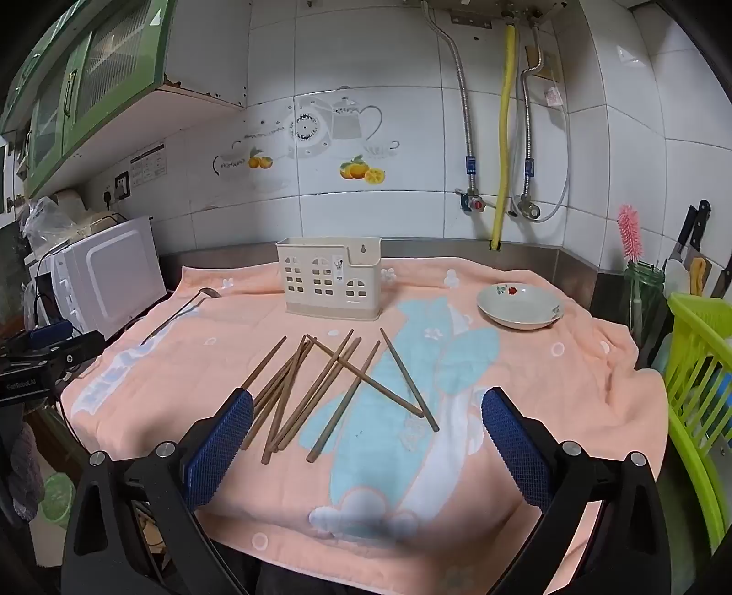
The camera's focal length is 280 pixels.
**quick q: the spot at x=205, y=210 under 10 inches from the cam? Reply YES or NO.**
NO

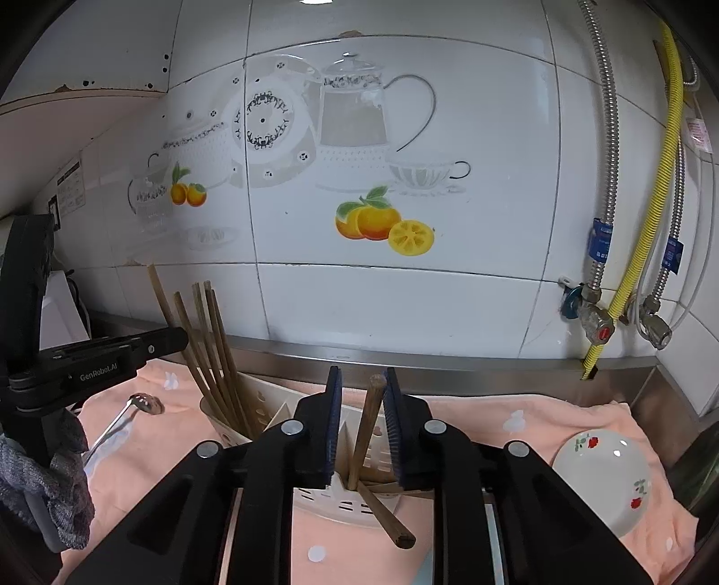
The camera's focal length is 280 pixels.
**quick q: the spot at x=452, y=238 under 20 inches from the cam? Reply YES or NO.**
YES

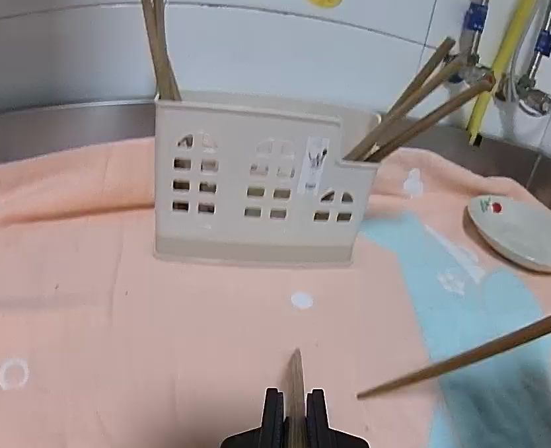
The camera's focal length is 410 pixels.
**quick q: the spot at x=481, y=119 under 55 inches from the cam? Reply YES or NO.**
YES

